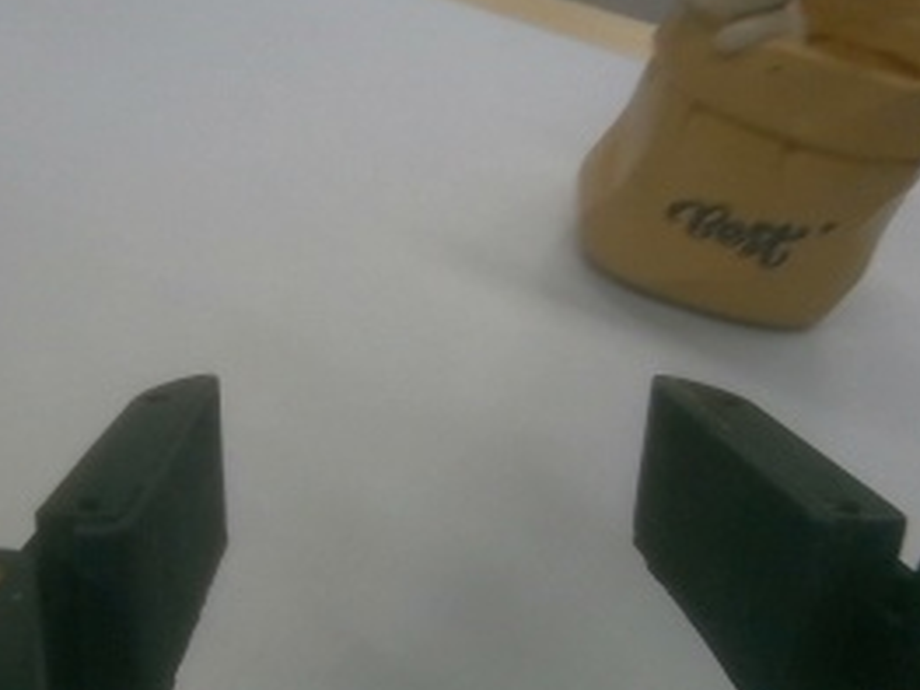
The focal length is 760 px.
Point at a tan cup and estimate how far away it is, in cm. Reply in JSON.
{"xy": [760, 155], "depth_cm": 18.3}
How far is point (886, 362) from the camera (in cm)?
21.6
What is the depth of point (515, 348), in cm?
20.9
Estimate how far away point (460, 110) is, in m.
0.294
